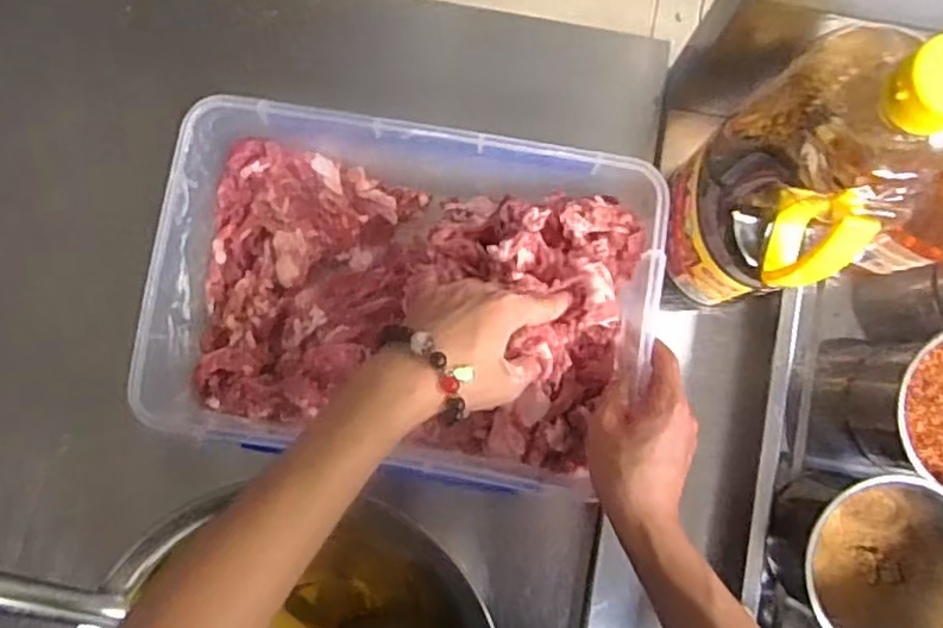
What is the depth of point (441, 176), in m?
0.505
